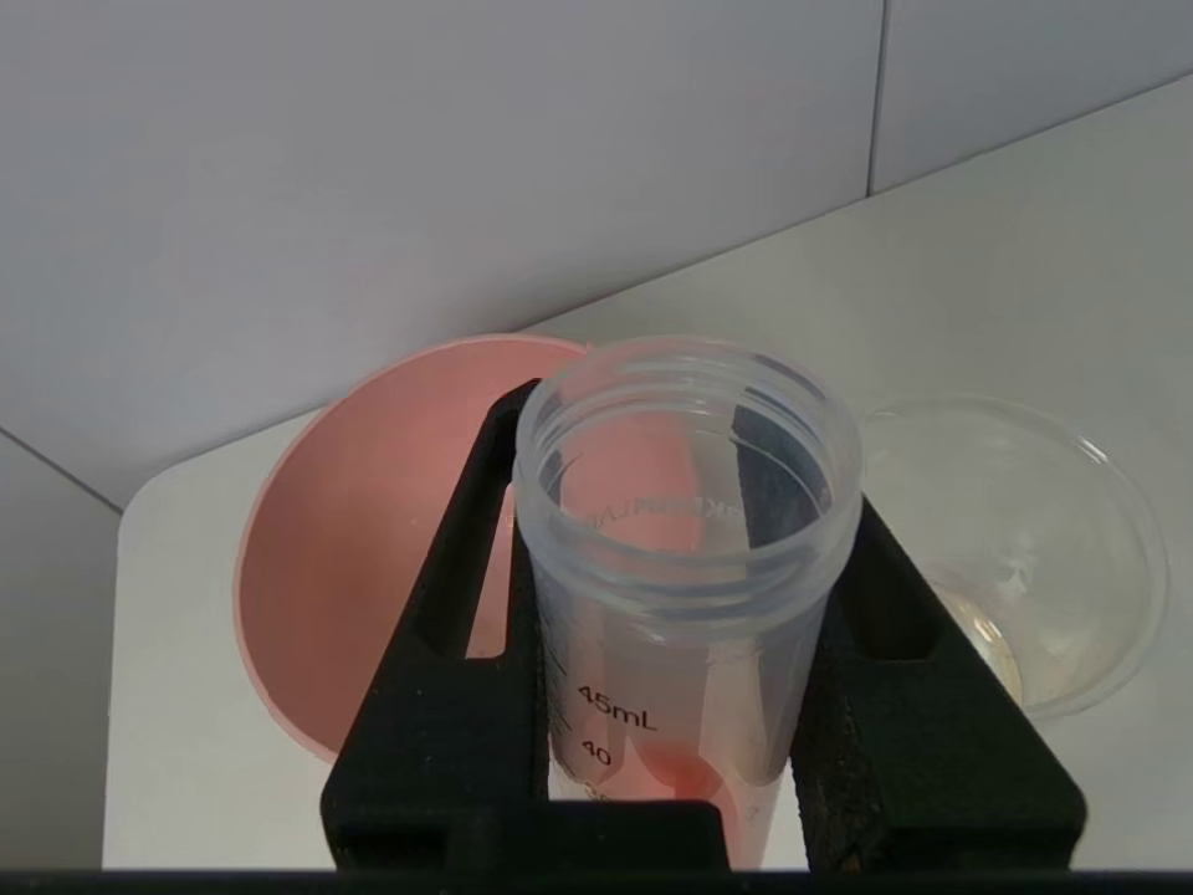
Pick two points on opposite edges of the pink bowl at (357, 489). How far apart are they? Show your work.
Actual size ≈ 13.4 cm
Edges: (256, 690), (473, 338)
Size in pixels = sqrt((473 - 256)^2 + (690 - 338)^2) = 414 px
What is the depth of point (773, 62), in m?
0.309
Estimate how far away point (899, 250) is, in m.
0.360
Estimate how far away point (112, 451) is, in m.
0.366
